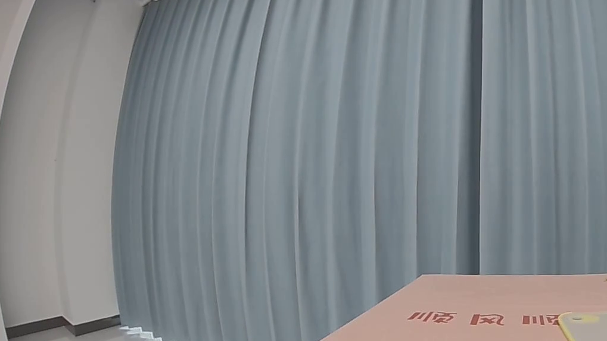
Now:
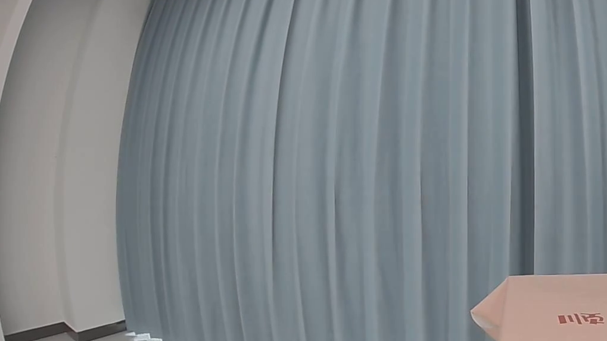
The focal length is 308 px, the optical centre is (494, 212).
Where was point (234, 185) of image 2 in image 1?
[213, 186]
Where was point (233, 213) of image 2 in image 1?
[212, 212]
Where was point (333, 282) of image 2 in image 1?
[298, 278]
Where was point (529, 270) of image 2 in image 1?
[471, 270]
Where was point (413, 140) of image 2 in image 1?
[369, 143]
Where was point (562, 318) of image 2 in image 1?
[416, 315]
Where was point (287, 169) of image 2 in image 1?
[259, 171]
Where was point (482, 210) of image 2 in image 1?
[432, 210]
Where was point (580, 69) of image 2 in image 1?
[530, 70]
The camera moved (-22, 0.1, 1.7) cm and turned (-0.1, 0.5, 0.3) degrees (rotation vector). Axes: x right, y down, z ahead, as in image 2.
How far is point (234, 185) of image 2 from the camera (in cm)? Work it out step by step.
Same point in image 1: (213, 186)
Lens distortion: too large to triangulate
Depth ≈ 129.4 cm
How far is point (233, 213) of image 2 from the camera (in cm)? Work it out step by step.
Same point in image 1: (212, 212)
Lens distortion: too large to triangulate
Depth ≈ 130.4 cm
